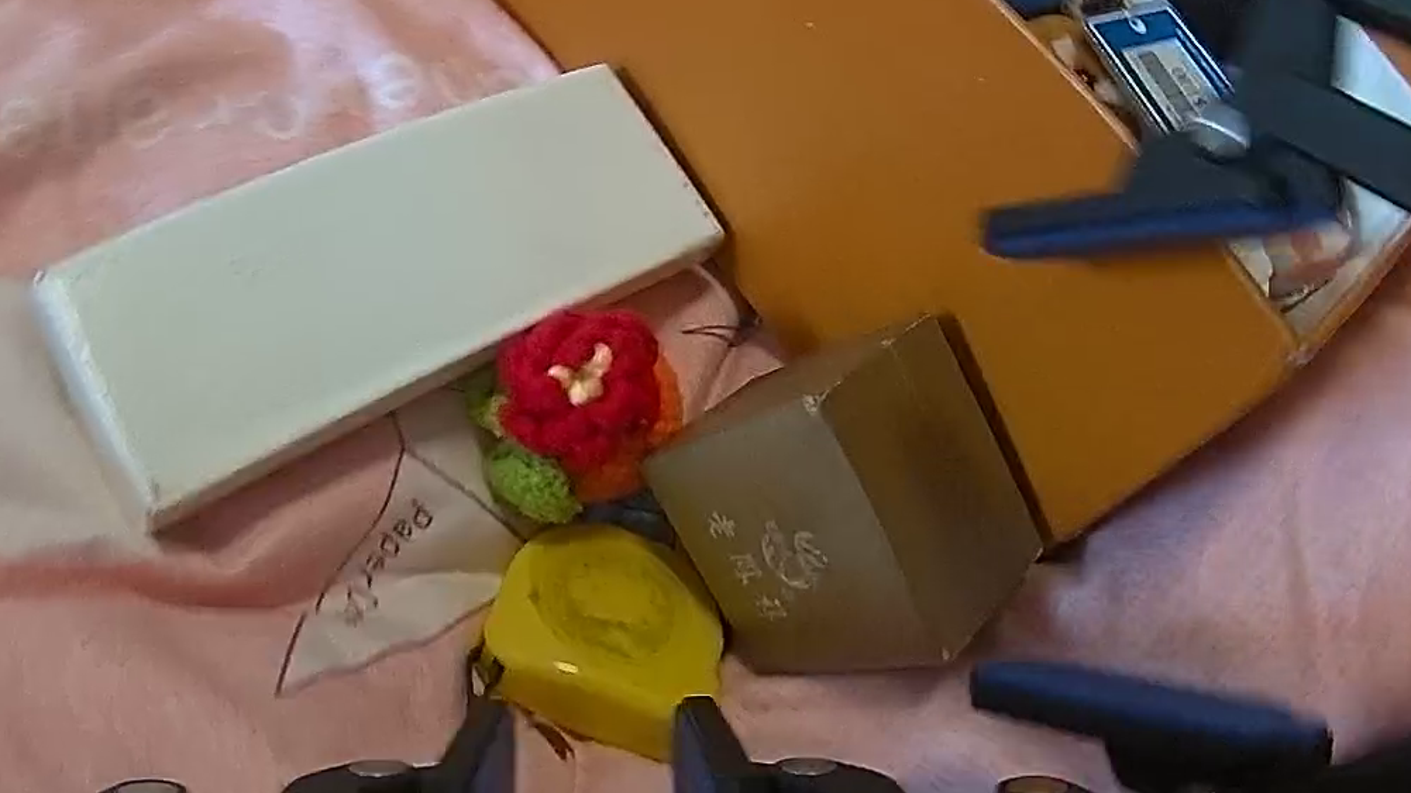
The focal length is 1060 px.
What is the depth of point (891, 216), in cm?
21.1
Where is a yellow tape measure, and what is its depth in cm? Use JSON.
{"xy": [599, 626], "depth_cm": 22.5}
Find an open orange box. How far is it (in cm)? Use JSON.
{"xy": [733, 0], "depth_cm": 21.8}
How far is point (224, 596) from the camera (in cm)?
20.3
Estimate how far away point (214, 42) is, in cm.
25.5
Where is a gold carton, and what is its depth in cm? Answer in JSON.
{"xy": [854, 504], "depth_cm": 18.9}
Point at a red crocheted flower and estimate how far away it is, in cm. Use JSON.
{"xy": [584, 386], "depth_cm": 21.4}
